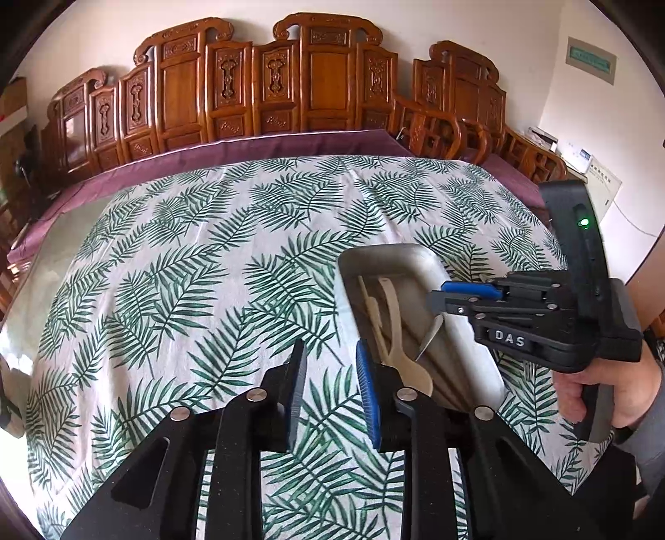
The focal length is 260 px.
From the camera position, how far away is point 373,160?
0.576 meters

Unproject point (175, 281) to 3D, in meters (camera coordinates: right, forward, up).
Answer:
(-0.207, 0.293, 0.001)

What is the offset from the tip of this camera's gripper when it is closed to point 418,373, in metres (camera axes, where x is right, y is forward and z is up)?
(0.082, 0.093, -0.052)

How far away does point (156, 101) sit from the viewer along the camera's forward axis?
75.2cm

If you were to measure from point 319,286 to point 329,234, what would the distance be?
0.100 metres

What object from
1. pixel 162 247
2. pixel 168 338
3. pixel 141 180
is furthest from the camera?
pixel 141 180

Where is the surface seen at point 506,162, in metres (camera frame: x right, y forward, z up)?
(1.020, 1.122, 0.705)

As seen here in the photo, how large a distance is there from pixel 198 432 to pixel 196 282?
0.903 feet

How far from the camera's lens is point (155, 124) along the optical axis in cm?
81.8

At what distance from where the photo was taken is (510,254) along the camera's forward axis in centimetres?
38.8

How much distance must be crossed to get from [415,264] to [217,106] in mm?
1141

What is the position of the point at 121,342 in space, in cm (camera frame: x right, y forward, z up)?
(-25.6, 22.7, -7.3)

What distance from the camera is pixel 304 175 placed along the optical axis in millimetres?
491

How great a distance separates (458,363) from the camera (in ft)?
0.812

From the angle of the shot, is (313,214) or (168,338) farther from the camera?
(313,214)

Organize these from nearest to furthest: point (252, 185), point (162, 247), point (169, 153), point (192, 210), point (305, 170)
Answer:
point (162, 247) < point (192, 210) < point (252, 185) < point (305, 170) < point (169, 153)

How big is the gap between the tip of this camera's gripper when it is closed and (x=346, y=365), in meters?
0.126

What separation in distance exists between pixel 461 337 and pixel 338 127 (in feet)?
3.776

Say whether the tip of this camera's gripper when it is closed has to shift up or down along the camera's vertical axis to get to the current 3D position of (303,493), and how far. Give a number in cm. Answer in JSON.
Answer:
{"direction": "down", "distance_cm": 14.3}

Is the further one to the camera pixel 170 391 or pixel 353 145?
pixel 353 145

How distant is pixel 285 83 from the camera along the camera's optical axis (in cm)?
88.3

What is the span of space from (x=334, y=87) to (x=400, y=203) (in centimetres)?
91.1

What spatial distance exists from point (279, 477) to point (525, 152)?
1721mm

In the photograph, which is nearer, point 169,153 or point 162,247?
point 162,247

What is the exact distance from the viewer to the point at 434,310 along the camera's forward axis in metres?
0.209

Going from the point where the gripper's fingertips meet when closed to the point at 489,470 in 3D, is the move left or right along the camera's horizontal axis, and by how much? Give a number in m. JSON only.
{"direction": "right", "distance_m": 0.040}

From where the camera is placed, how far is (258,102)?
905 mm
